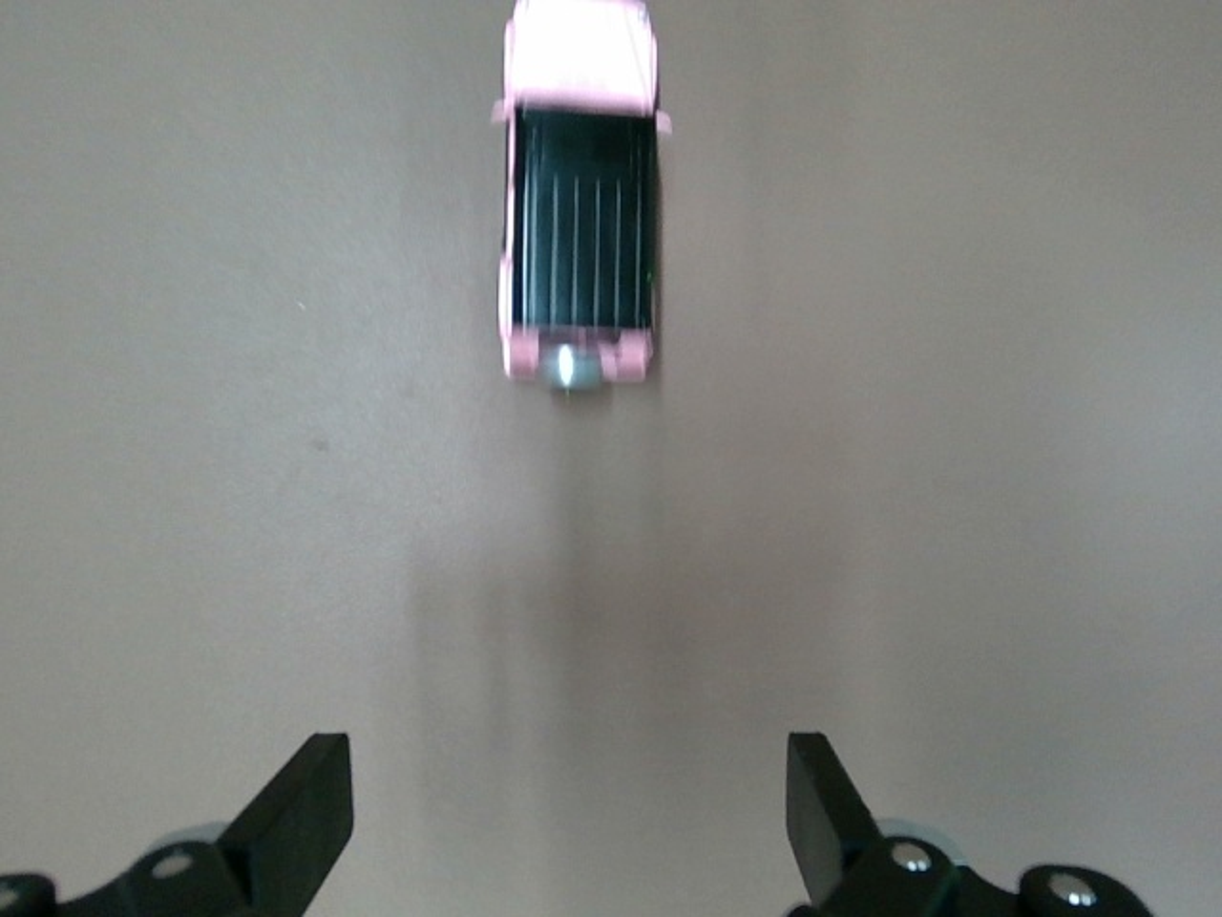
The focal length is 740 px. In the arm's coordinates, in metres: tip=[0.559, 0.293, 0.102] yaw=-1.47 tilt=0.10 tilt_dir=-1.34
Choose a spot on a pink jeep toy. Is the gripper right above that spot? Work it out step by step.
Pink jeep toy: pixel (579, 106)
Spot straight below the gripper: (558, 618)
Error right in the image ≈ 0.010 m
Error up in the image ≈ 0.173 m
Image right, in the arm's axes = (cos(yaw), sin(yaw)) = (cos(-1.47), sin(-1.47)) = (0.101, -0.995)
Image up, in the arm's axes = (-sin(yaw), cos(yaw)) = (0.995, 0.101)
Move = error right · image right + error up · image up = 0.010 · (0.101, -0.995) + 0.173 · (0.995, 0.101) = (0.173, 0.008) m
Target = tip + move = (0.559, 0.293) + (0.173, 0.008) = (0.732, 0.301) m
Distance to move = √(0.173² + 0.008²) = 0.173 m
Lined up (within 0.02 m)? 0.173 ≥ 0.02, so no
